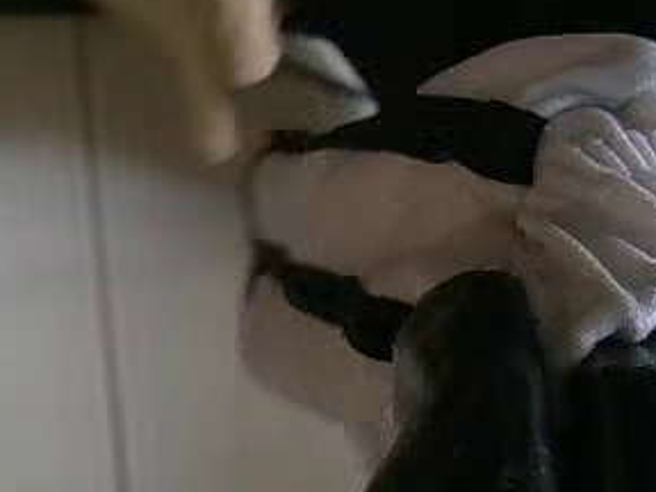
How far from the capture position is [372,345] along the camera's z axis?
0.122 m

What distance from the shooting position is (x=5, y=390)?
82.7cm

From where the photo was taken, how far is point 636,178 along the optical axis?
0.325 feet

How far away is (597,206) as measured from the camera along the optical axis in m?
0.089

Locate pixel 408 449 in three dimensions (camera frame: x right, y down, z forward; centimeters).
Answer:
(0.6, 1.5, 6.9)

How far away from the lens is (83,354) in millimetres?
838

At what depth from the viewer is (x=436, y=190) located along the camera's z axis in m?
0.117

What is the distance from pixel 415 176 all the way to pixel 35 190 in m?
0.799

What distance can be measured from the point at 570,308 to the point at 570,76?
0.191 feet

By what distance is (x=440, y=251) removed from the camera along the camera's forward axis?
0.372 ft

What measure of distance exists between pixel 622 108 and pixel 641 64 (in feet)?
0.042

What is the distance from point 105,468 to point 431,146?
74.6 centimetres

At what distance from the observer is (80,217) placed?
86.9cm

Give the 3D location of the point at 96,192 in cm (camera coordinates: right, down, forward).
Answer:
(-20.7, -4.8, 87.6)

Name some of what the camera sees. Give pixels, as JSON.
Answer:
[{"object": "black hanger", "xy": [404, 133]}]
